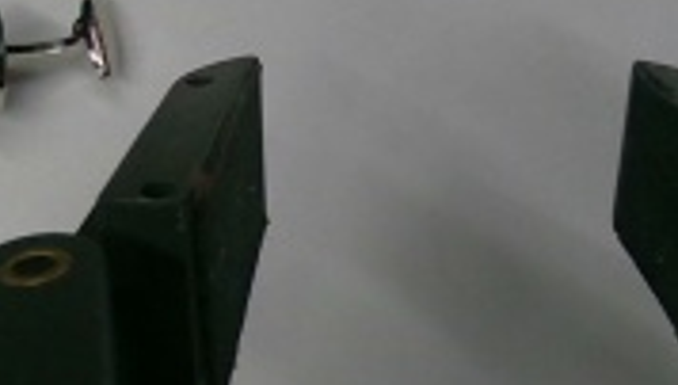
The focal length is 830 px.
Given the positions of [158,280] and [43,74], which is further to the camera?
[43,74]

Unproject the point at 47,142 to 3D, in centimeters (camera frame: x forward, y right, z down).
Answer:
(14.3, -5.0, -0.9)

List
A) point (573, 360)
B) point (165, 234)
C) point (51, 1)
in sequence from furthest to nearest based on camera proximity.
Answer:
point (51, 1), point (573, 360), point (165, 234)

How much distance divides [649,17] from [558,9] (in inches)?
0.59

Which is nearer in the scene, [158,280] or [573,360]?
[158,280]

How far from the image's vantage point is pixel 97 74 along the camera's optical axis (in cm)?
14.3

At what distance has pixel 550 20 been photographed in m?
0.14

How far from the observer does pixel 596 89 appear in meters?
0.13

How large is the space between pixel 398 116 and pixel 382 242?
0.068 feet

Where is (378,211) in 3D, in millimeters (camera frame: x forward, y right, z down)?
(133, 7, 3)

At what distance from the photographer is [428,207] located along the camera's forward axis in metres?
0.13

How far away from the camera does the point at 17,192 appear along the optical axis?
142 millimetres

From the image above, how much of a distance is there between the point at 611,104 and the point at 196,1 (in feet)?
0.24

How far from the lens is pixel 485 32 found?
0.447ft

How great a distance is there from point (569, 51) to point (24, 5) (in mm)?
96

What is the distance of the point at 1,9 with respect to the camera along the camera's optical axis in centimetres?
14.8

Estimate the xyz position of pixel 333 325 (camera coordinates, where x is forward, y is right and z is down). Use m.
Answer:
(0.131, -0.001, 0.020)

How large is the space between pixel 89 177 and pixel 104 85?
0.053 ft

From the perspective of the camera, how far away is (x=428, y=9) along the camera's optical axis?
138 mm

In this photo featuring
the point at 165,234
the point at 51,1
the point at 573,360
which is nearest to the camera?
the point at 165,234

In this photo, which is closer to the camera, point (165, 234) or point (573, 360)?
point (165, 234)

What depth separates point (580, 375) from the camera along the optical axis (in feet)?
0.41

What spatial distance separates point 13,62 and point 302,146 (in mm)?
52
